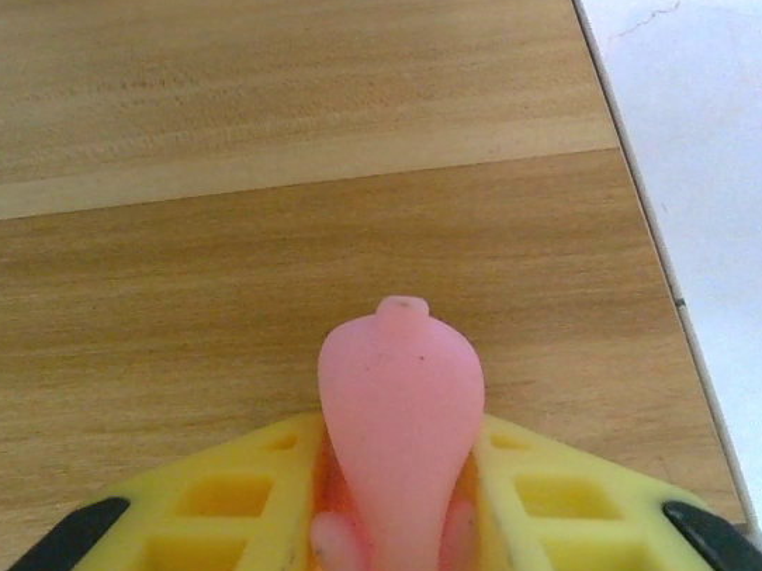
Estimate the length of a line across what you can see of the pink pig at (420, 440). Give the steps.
True span ≈ 2.0 cm
Edge pixels: (329, 436), (473, 443)
Apparent span = √((473 − 329)² + (443 − 436)²) = 144 px
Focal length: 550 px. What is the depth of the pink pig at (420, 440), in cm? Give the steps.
Distance from the camera = focal length × true span ÷ apparent span = 550 × 2.0 ÷ 144 = 7.6 cm
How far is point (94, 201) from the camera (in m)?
0.126
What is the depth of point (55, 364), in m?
0.111
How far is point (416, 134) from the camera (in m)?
0.131
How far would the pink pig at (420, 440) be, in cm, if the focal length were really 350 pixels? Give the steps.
Distance from the camera = focal length × true span ÷ apparent span = 350 × 2.0 ÷ 144 = 4.9 cm
